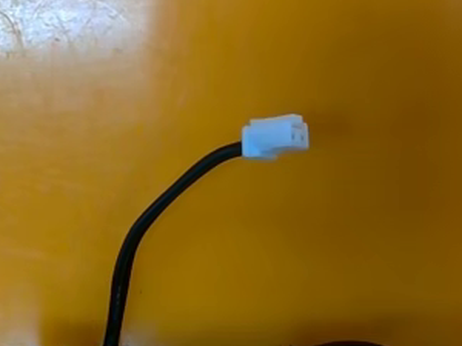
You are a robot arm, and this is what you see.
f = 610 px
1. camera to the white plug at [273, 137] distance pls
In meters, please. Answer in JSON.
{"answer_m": 0.100}
